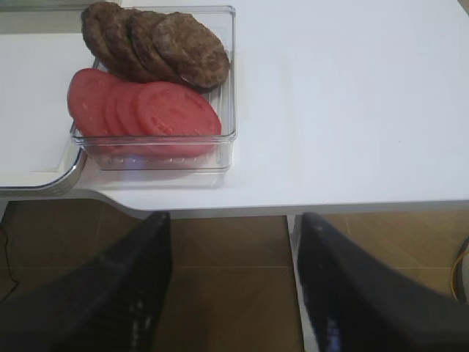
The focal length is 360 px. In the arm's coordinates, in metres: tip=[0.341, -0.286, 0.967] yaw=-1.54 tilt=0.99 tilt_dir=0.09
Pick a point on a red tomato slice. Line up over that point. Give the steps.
Red tomato slice: pixel (91, 84)
Going straight down, the gripper lands at: (253, 329)
Offset right in the image ≈ -0.132 m
Offset up in the image ≈ 0.186 m
Image right, in the arm's axes = (cos(yaw), sin(yaw)) = (cos(-1.54), sin(-1.54)) = (0.031, -1.000)
Image up, in the arm's axes = (-sin(yaw), cos(yaw)) = (1.000, 0.031)
Move = offset right × image right + offset up × image up = -0.132 × (0.031, -1.000) + 0.186 × (1.000, 0.031) = (0.182, 0.138) m
Target = tip + move = (0.341, -0.286) + (0.182, 0.138) = (0.523, -0.148) m
Distance to move = √(0.182² + 0.138²) = 0.228 m
Lined up to begin with (within 0.02 m)? 0.228 ≥ 0.02, so no
